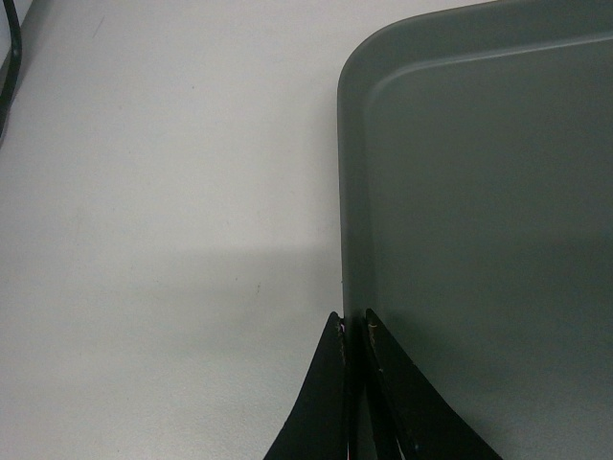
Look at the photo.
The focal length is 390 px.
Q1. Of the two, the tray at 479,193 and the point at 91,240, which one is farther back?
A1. Comparing how far the tray at 479,193 and the point at 91,240 are from the camera, the farther is the point at 91,240.

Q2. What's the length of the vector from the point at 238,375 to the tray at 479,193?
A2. Going straight from the point at 238,375 to the tray at 479,193 covers 9.5 centimetres.

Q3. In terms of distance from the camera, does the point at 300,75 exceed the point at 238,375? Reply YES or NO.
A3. YES

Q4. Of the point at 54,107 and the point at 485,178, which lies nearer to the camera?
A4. Looking at the point at 54,107 and the point at 485,178, what sits nearer the lens is the point at 485,178.

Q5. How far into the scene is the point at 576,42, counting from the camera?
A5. The point at 576,42 is at a depth of 14.2 centimetres.

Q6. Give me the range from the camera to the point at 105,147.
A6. The point at 105,147 lies at roughly 17.7 centimetres from the camera.

